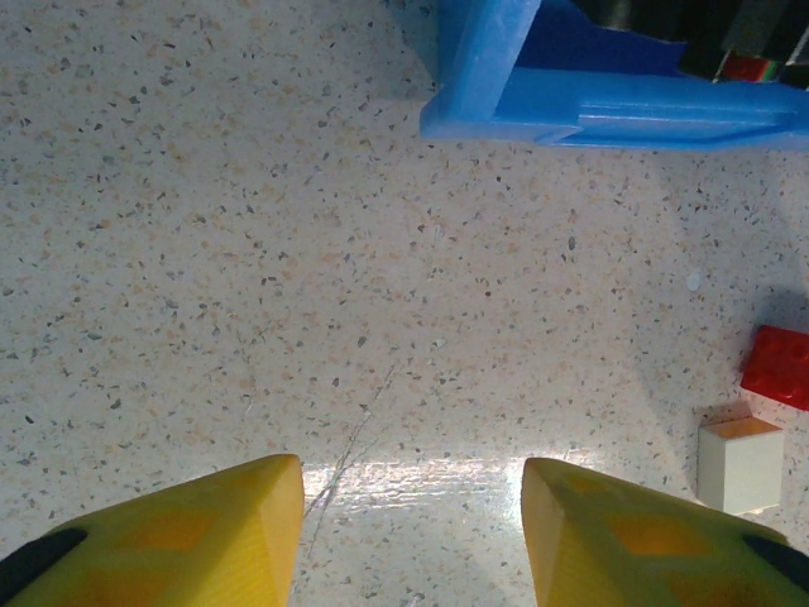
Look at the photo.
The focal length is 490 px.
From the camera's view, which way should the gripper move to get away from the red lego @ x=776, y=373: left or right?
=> Left
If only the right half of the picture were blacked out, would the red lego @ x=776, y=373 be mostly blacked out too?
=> Yes
